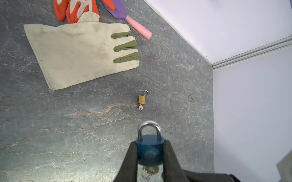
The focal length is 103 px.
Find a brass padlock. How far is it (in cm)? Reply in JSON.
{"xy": [141, 99], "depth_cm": 33.4}
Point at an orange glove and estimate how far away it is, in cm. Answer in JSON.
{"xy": [75, 11], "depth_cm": 25.6}
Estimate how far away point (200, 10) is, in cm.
46.1
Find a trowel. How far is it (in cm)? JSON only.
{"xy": [116, 7], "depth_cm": 33.8}
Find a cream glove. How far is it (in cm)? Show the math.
Pixel: (79, 54)
Opposite edges: (36, 58), (130, 32)
Span in pixels = √((130 − 36)² + (58 − 32)²) = 98 px
True span ≈ 24.6 cm
Depth = focal length × true span ÷ span in pixels = 103 × 24.6 ÷ 98 = 25.9 cm
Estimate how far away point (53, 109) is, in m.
0.218
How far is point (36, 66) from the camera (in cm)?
21.3
